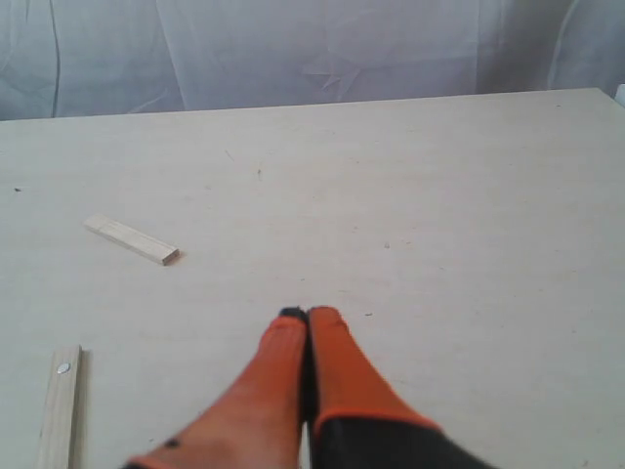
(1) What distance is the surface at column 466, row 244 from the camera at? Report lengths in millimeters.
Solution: 406 millimeters
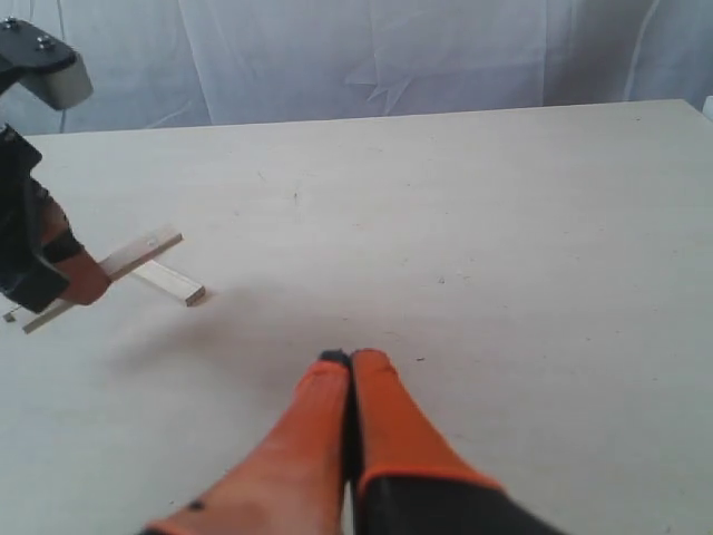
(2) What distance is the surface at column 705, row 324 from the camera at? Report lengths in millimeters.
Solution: 357 millimeters
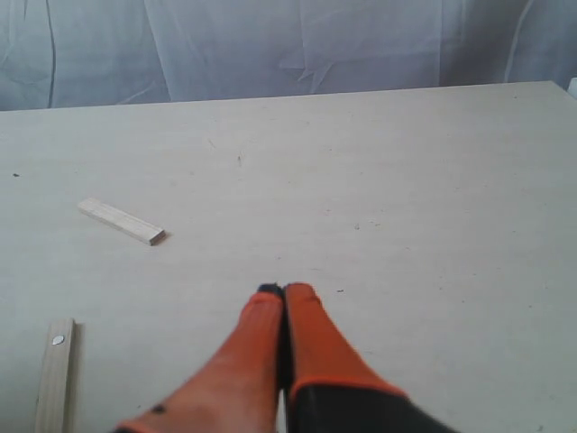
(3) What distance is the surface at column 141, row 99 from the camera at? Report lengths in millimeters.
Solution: 818 millimeters
